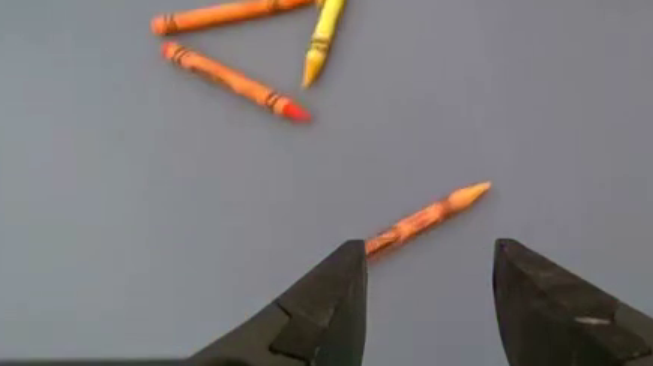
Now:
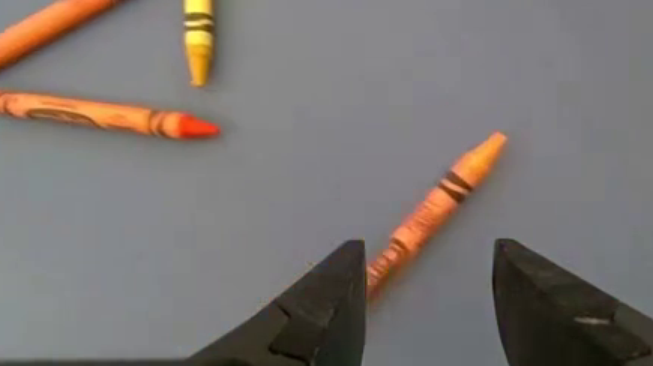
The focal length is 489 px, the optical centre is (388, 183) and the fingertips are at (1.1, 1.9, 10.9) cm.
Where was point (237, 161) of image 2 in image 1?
[316, 142]
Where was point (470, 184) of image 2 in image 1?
[456, 208]
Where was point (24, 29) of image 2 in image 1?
[208, 13]
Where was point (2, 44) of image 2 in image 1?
[192, 18]
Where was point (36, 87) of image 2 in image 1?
[203, 52]
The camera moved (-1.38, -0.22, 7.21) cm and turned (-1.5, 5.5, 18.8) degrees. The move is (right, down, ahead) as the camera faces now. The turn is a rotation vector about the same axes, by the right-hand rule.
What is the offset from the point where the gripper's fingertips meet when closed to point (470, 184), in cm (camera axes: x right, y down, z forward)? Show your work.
Match in image 1: (456, 208)
Lens distortion: small
With the camera's turn undone = (456, 208) rotated by (1.5, -5.5, -18.8) degrees = (412, 180)
Disparity in x = 412 - 470 = -58 px
Pixels from centre = 412 - 388 = 24 px
Depth = (focal length · move right - pixels from centre · move ahead) / disparity = (489 · (-1.38) - 24 · 7.21) / (-58) = (-674.82 - 173.04) / (-58) = -847.86 / (-58) = 14.6 cm
Right of the camera = (x - centre x) · depth / focal length = (470 - 388) · 14.6 / 489 = 2.4 cm
Down from the camera = (y - centre y) · depth / focal length = (184 - 183) · 14.6 / 489 = 0.0 cm
From the fingertips = (right, down, depth) - fingertips = (2.4, 0.0, 14.6) - (1.1, 1.9, 10.9) = (1.3, -1.9, 3.7) cm
Between the fingers? no
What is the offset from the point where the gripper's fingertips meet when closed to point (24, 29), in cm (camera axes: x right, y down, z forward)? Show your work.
Match in image 1: (208, 13)
Lens distortion: small
With the camera's turn undone = (208, 13) rotated by (1.5, -5.5, -18.8) degrees = (101, 69)
Disparity in x = 101 - 24 = 77 px
Pixels from centre = 101 - 388 = -287 px
Depth = (focal length · move right - pixels from centre · move ahead) / disparity = (489 · (-1.38) - (-287) · 7.21) / 77 = (-674.82 - (-2069.27)) / 77 = 1394.45 / 77 = 18.1 cm
Right of the camera ≈ -13.6 cm
Down from the camera ≈ -5.8 cm
From the fingertips = (right, down, depth) - fingertips = (-13.6, -5.8, 18.1) - (1.1, 1.9, 10.9) = (-14.7, -7.7, 7.2) cm
Between the fingers? no
